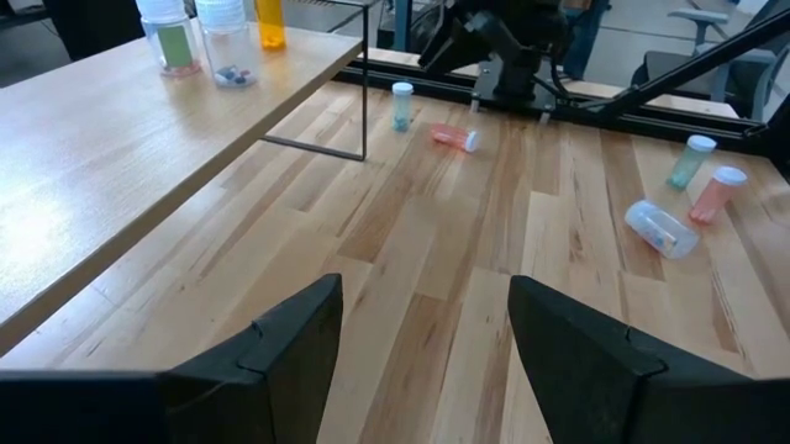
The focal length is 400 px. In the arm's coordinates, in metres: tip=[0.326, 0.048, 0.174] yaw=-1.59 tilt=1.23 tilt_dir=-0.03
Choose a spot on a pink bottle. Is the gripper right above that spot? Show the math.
Pink bottle: at (728, 179)
Going straight down, the gripper lands: below the image
Offset right in the image ~ 0.325 m
Offset up in the image ~ 0.265 m
Image right, in the arm's axes = (cos(yaw), sin(yaw)) = (cos(-1.59), sin(-1.59)) = (-0.019, -1.000)
Image up, in the arm's axes = (-sin(yaw), cos(yaw)) = (1.000, -0.019)
Move = offset right * image right + offset up * image up = 0.325 * (-0.019, -1.000) + 0.265 * (1.000, -0.019) = (0.259, -0.330) m
Goal = tip + move = (0.326, 0.048) + (0.259, -0.330) = (0.585, -0.282) m
Distance to move = sqrt(0.259**2 + (-0.330)**2) = 0.420 m
Lined up (within 0.02 m)? 0.420 >= 0.02, so no
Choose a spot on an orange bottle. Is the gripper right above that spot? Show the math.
Orange bottle: at (273, 36)
Going straight down, the gripper lands: below the image
Offset right in the image ~ -0.126 m
Offset up in the image ~ 0.323 m
Image right, in the arm's axes = (cos(yaw), sin(yaw)) = (cos(-1.59), sin(-1.59)) = (-0.019, -1.000)
Image up, in the arm's axes = (-sin(yaw), cos(yaw)) = (1.000, -0.019)
Move = offset right * image right + offset up * image up = -0.126 * (-0.019, -1.000) + 0.323 * (1.000, -0.019) = (0.325, 0.120) m
Goal = tip + move = (0.326, 0.048) + (0.325, 0.120) = (0.651, 0.168) m
Distance to move = sqrt(0.325**2 + 0.120**2) = 0.346 m
Lined up (within 0.02 m)? 0.346 >= 0.02, so no
